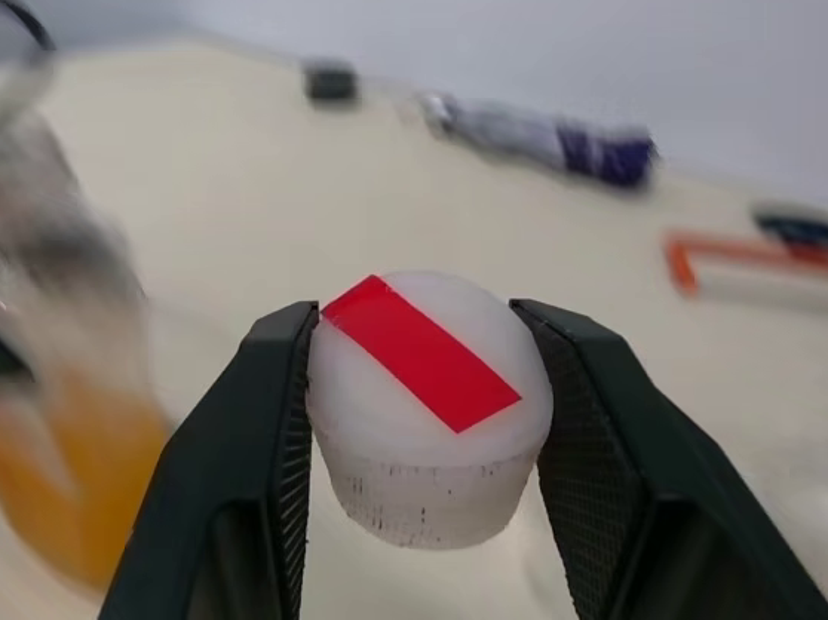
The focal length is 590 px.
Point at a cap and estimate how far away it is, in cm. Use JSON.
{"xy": [426, 404], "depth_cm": 7.6}
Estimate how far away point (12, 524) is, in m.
0.220
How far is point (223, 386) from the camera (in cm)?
7.1
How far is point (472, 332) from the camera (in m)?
0.083
